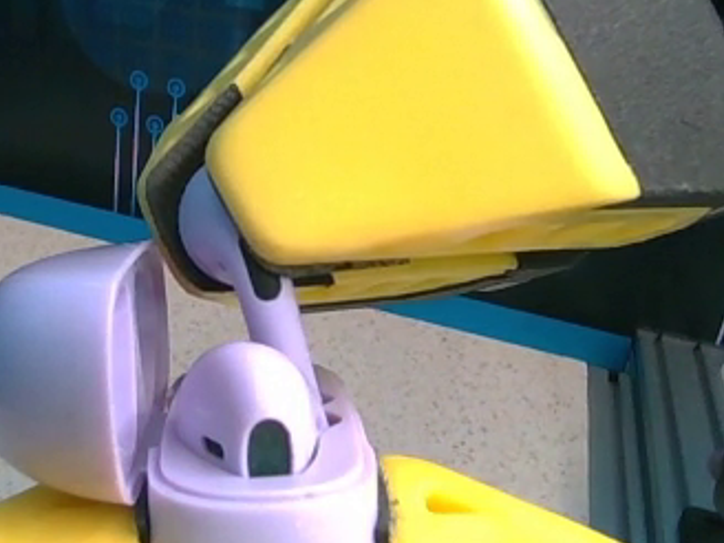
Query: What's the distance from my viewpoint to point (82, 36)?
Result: 73.4 cm or so.
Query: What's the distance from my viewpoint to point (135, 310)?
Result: 7.7 cm or so.
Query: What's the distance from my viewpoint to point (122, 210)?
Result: 80.5 cm or so.
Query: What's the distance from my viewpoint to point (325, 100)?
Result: 8.4 cm or so.
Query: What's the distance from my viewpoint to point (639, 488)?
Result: 58.6 cm or so.
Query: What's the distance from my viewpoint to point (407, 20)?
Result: 8.3 cm or so.
